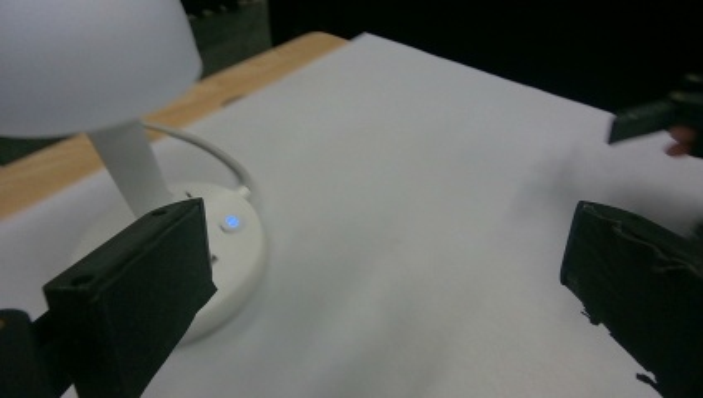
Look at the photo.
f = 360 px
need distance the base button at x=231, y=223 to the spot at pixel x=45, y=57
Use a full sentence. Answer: Going straight from the base button at x=231, y=223 to the spot at pixel x=45, y=57 covers 0.145 m.
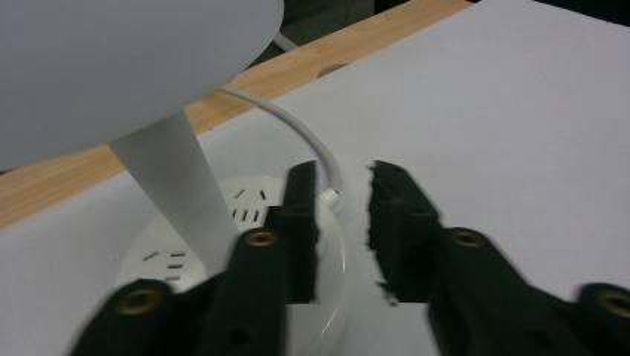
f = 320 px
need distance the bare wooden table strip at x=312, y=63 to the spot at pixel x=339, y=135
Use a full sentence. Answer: Going straight from the bare wooden table strip at x=312, y=63 to the spot at pixel x=339, y=135 covers 0.149 m.
